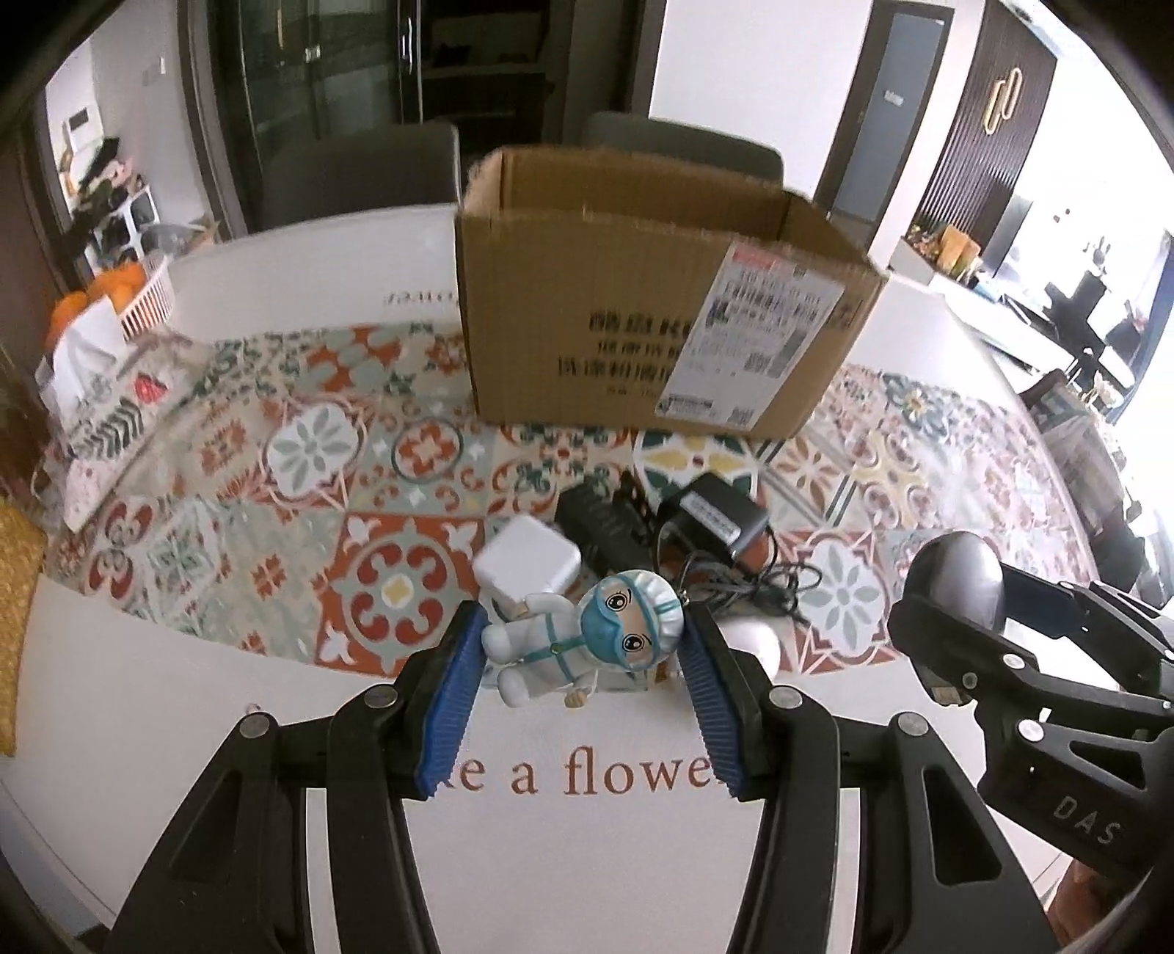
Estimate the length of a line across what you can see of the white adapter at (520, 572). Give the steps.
Physical size ≈ 4.8 cm
Opposite edges: (494, 599), (559, 533)
Size in the image = √((559 - 494)² + (599 - 533)²) = 93 px
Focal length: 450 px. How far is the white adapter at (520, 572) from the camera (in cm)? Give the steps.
Distance = focal length · physical size / size in the image = 450 · 4.8 / 93 = 23.2 cm
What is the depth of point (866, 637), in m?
0.243
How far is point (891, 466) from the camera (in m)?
0.323
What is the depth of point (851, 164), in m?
2.249
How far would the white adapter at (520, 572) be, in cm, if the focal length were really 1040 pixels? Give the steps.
Distance = focal length · physical size / size in the image = 1040 · 4.8 / 93 = 53.7 cm
